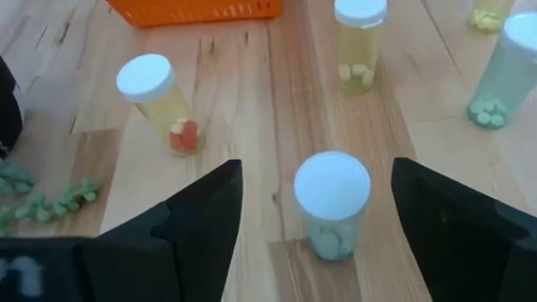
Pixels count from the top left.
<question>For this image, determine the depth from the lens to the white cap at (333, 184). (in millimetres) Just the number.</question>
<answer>116</answer>
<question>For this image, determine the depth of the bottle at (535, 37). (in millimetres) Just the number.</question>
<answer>146</answer>
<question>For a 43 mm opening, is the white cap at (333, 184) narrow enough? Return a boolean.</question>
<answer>True</answer>
